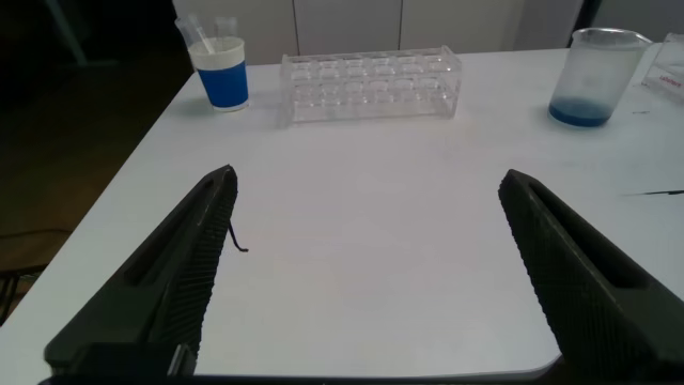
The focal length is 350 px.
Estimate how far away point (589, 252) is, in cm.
8.4
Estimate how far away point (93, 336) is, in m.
0.06
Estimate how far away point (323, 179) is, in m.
0.39
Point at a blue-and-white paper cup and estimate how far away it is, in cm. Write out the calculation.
Location: (219, 65)
Endpoints: (215, 38), (221, 110)
Size in pixels = √((221 − 215)² + (110 − 38)²) = 72 px
True size ≈ 10.4 cm
Depth = focal length × true size / size in pixels = 350 × 10.4 / 72 = 50.6 cm
